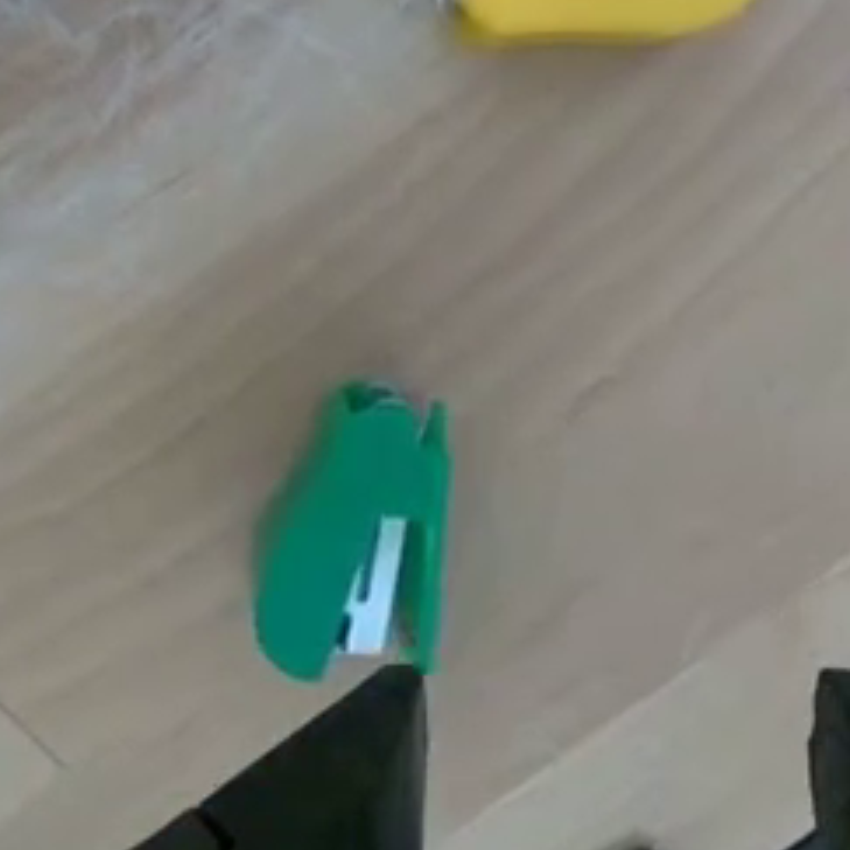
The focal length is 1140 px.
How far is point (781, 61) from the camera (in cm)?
15.9
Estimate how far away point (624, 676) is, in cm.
18.7
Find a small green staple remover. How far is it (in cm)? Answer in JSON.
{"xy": [351, 529], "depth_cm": 15.5}
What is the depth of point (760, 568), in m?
0.186
